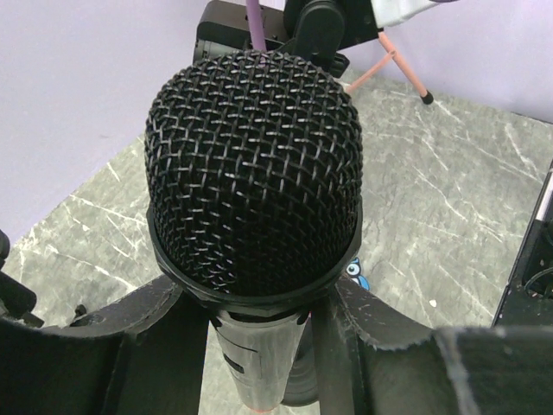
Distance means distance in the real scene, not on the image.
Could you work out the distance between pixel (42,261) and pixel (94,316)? 63.8 centimeters
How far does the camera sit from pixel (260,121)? 6.5 centimeters
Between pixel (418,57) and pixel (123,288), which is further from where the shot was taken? pixel (418,57)
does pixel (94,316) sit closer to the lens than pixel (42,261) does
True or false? true
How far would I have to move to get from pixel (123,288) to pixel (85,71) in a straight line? 37.7 centimeters
